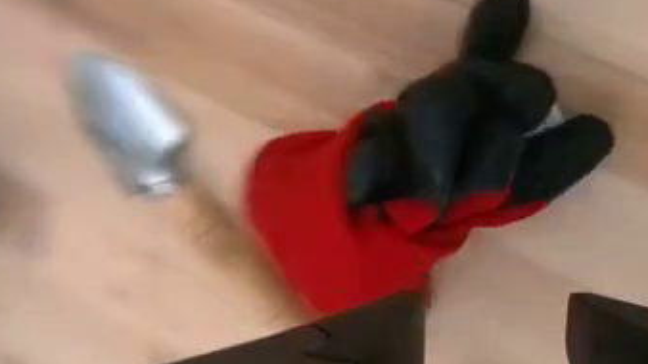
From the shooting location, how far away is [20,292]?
379 mm

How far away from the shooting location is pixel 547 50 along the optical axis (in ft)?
0.693

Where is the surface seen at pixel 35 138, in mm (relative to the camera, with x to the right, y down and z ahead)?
(-141, -21, 341)

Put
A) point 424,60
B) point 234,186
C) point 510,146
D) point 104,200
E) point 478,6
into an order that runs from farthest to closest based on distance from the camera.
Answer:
point 104,200 → point 234,186 → point 424,60 → point 478,6 → point 510,146

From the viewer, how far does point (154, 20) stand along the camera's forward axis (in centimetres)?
28.8

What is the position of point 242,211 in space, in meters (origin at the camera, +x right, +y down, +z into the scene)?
(-0.035, 0.014, 0.290)

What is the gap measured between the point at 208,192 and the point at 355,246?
4.20 inches

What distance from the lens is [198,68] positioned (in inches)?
11.19

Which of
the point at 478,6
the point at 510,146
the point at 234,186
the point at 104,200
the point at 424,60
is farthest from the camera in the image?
the point at 104,200

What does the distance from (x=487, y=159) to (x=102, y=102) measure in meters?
0.199

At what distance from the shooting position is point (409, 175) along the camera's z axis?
192mm

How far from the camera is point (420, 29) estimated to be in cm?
23.2

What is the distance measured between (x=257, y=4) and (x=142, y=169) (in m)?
0.099

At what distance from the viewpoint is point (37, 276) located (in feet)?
1.210

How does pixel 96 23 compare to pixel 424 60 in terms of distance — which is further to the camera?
pixel 96 23

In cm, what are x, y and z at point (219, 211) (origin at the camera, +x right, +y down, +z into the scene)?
(-4.6, 1.4, 29.6)

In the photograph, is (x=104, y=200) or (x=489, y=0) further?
(x=104, y=200)

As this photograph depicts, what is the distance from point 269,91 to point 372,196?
0.091m

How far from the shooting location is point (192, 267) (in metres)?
0.315

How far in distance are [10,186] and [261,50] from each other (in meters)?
0.174

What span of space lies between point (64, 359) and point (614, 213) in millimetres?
313

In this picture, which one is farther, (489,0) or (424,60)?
(424,60)

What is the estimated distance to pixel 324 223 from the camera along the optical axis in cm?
22.0
